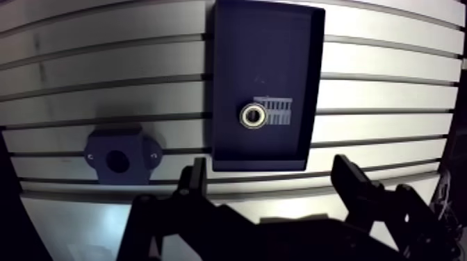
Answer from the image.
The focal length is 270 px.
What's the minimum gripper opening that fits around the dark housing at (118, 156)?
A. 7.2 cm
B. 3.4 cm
B. 3.4 cm
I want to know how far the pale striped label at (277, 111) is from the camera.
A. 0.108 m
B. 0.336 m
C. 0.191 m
B. 0.336 m
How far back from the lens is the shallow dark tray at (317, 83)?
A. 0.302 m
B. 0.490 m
A. 0.302 m
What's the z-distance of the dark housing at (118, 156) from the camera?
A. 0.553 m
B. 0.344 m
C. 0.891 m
B. 0.344 m
